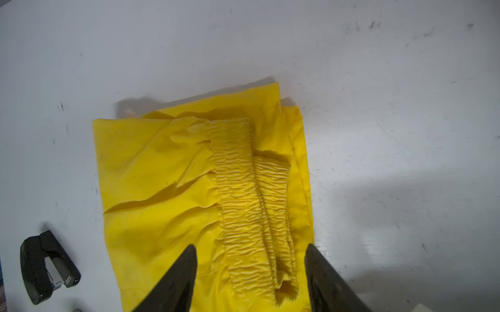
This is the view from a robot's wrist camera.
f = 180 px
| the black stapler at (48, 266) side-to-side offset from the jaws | 328 mm to the left |
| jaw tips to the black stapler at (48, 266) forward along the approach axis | 122 mm |
